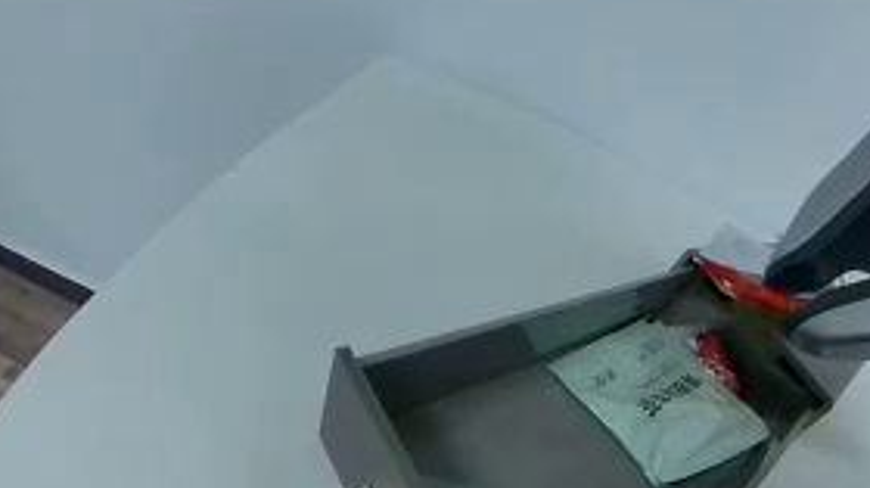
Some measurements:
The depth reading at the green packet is 9 inches.
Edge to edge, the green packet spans 3 inches.
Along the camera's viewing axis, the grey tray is 7 inches out.
